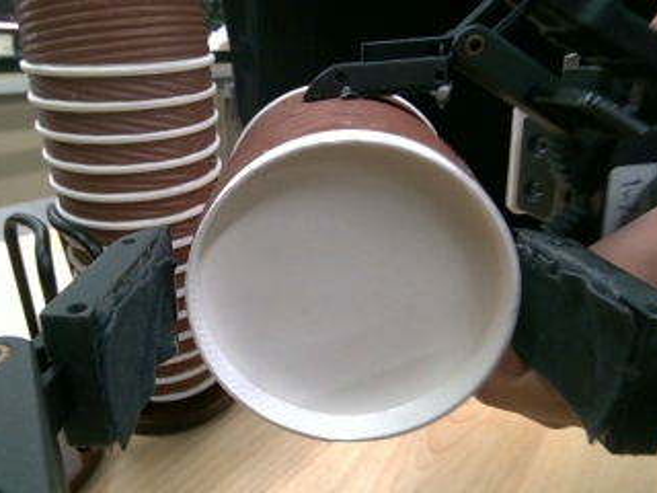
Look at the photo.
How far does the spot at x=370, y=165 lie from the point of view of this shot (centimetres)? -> 8.6 centimetres.
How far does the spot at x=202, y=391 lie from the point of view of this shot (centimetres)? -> 27.1 centimetres.
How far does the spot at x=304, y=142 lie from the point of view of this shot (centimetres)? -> 8.3 centimetres.
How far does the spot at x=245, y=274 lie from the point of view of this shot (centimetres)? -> 9.3 centimetres.
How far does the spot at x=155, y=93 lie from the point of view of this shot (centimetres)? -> 18.4 centimetres.
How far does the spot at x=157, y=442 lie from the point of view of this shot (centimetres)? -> 25.2 centimetres.
